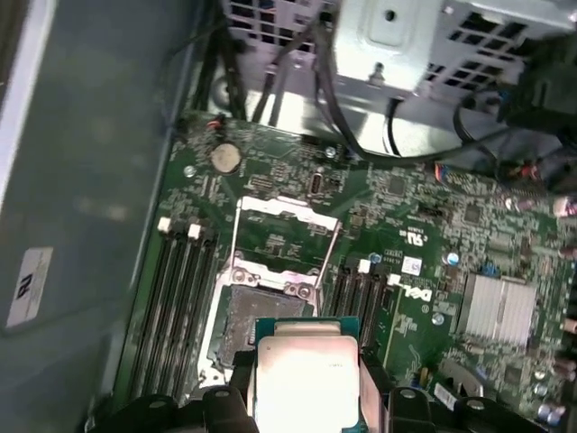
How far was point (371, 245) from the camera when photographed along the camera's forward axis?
0.834ft

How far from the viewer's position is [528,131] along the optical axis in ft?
0.860

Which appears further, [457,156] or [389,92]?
[457,156]

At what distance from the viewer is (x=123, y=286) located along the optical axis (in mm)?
231

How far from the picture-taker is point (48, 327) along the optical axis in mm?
159

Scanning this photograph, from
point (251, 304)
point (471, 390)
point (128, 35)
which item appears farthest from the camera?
point (251, 304)

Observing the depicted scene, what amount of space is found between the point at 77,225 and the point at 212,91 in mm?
155

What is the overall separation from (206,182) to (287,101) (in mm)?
88

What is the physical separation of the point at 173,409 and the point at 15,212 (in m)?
0.087

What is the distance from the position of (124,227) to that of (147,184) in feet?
0.111

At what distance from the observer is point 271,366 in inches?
5.80

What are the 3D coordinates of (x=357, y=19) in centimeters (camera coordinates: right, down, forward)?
(3.5, -10.0, 17.7)

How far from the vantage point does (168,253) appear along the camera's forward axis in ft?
0.811

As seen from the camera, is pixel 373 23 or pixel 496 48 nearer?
pixel 373 23

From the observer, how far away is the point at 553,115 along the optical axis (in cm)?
18.9

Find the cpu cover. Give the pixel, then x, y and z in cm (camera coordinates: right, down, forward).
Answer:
(287, 207), at (0.0, -0.9, 25.4)

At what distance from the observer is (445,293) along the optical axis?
25.4 cm

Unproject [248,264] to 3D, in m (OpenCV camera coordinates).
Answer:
(-0.026, 0.031, 0.247)
